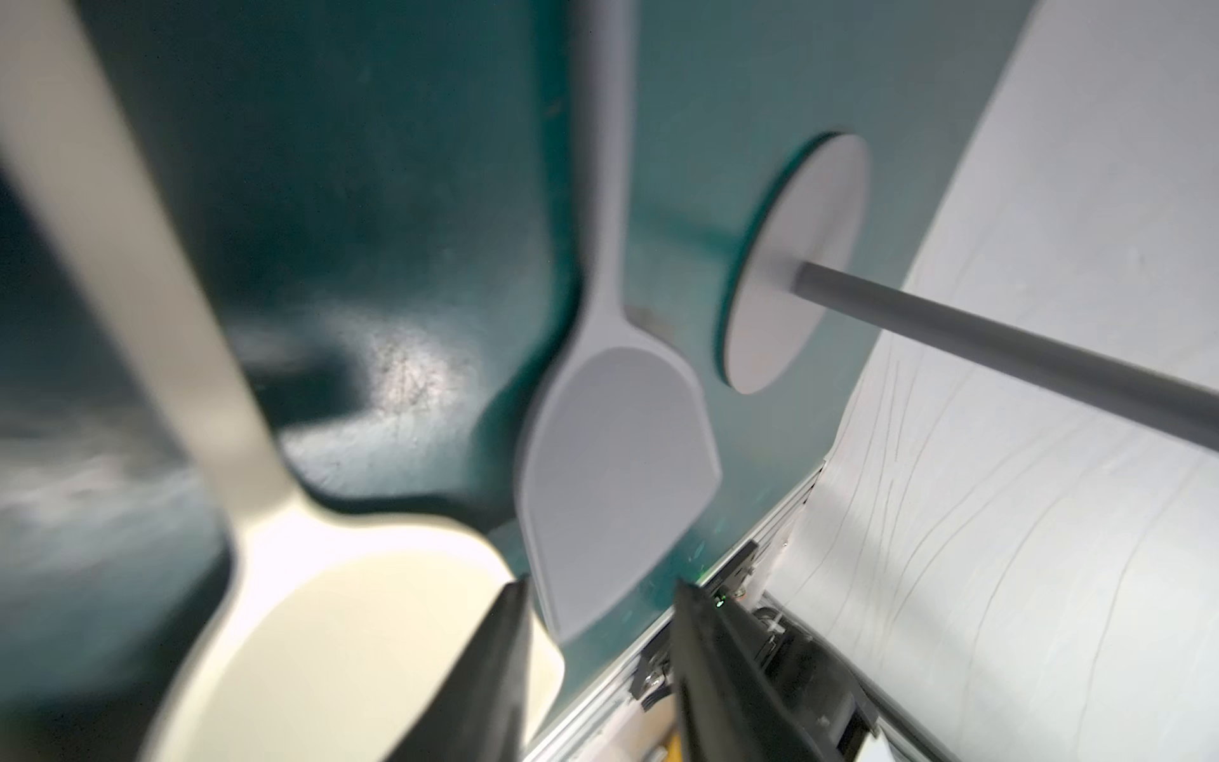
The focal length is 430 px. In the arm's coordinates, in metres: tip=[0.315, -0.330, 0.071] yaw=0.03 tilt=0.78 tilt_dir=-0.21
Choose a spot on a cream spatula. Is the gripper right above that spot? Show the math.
Cream spatula: at (342, 634)
Going straight down, the gripper lands at: (465, 454)
Error right in the picture ≈ -0.047 m
Error up in the picture ≈ -0.030 m
Picture right, in the arm's axes = (cos(yaw), sin(yaw)) = (cos(0.03), sin(0.03)) = (1.000, 0.030)
Picture up, in the arm's axes = (-sin(yaw), cos(yaw)) = (-0.030, 1.000)
Move = error right · picture right + error up · picture up = -0.047 · (1.000, 0.030) + (-0.030) · (-0.030, 1.000) = (-0.046, -0.031) m
Goal = tip + move = (0.315, -0.330) + (-0.046, -0.031) = (0.269, -0.361) m
Length of the move = √((-0.046)² + (-0.031)²) = 0.055 m
Lined up (within 0.02 m)? 0.055 ≥ 0.02, so no
